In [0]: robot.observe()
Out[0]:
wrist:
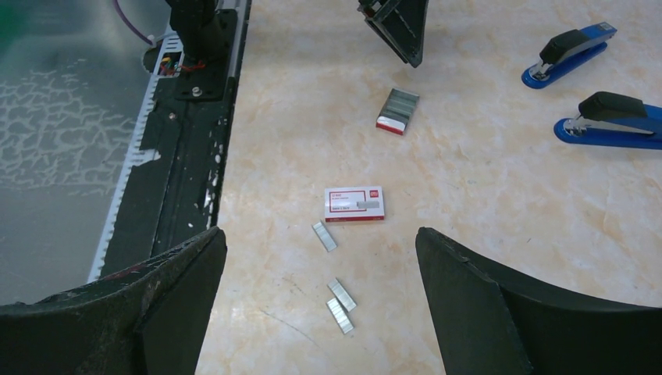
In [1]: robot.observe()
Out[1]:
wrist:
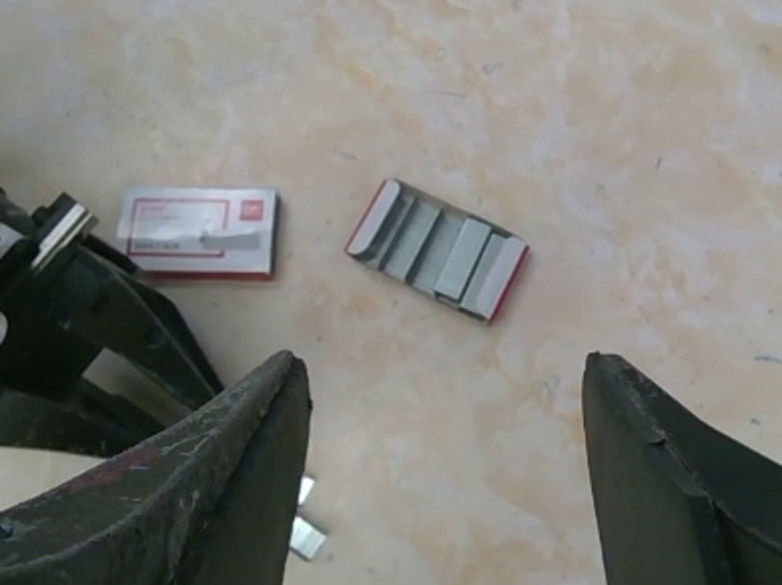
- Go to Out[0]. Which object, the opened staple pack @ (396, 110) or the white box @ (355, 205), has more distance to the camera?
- The opened staple pack, I'd say.
